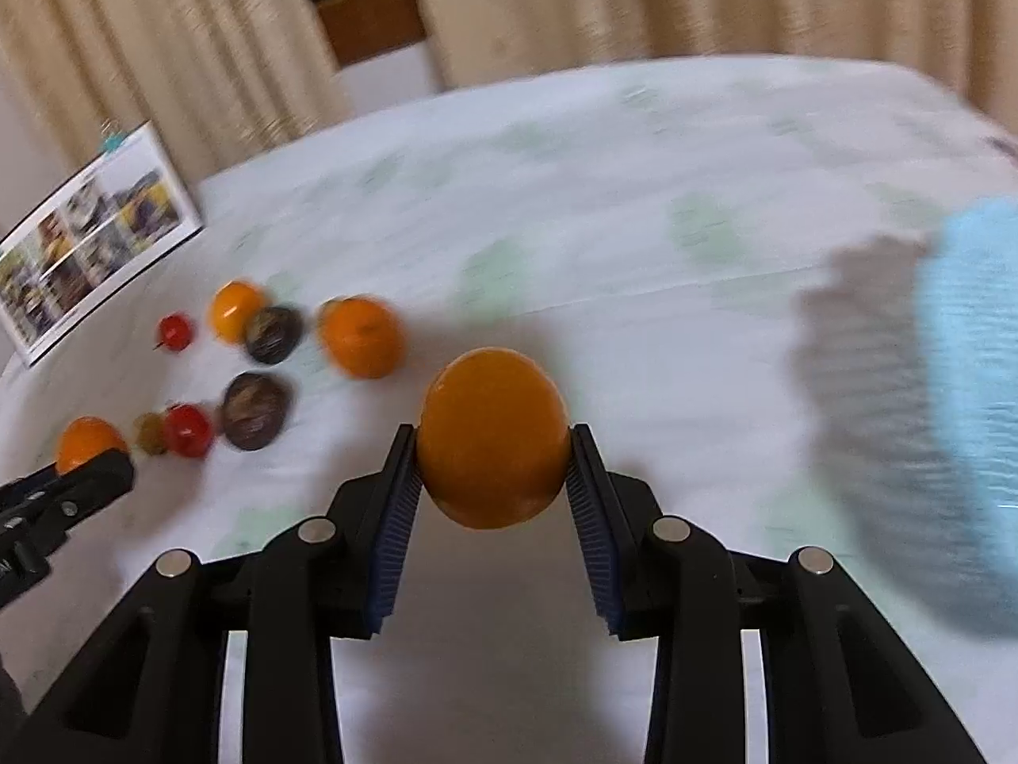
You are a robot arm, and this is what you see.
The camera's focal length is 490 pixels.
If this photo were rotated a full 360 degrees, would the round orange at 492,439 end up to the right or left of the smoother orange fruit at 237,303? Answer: right
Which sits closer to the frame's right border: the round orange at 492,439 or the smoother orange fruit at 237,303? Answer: the round orange
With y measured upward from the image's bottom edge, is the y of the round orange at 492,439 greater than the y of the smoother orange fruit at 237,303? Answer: no
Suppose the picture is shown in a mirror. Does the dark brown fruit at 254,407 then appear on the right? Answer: yes
